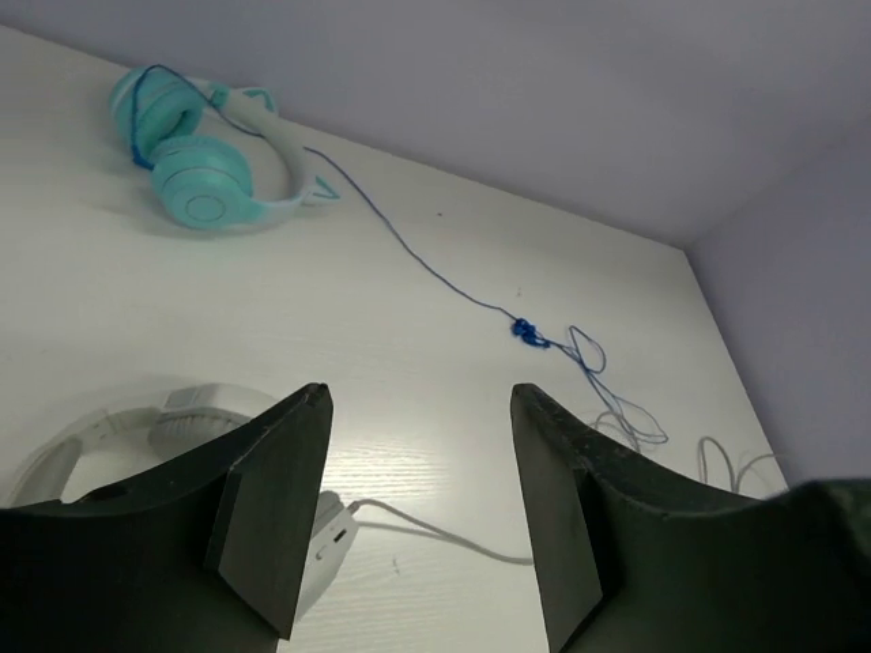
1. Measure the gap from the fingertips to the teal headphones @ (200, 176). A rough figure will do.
0.39 m
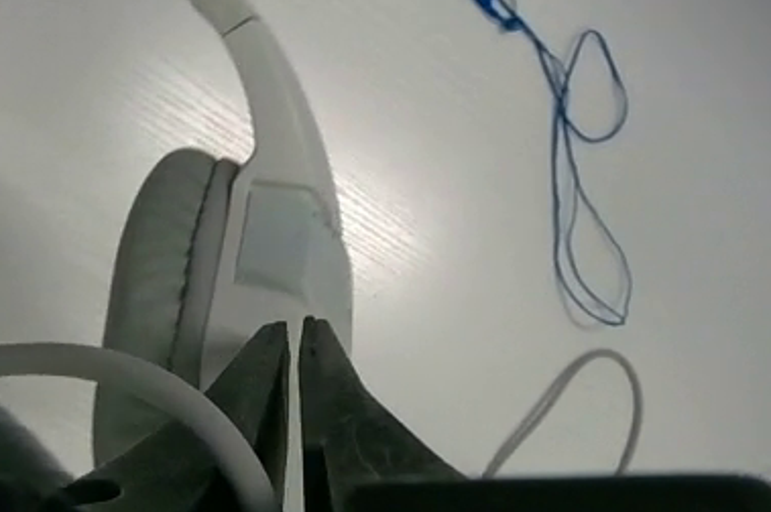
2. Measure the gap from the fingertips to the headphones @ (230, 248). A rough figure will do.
0.03 m
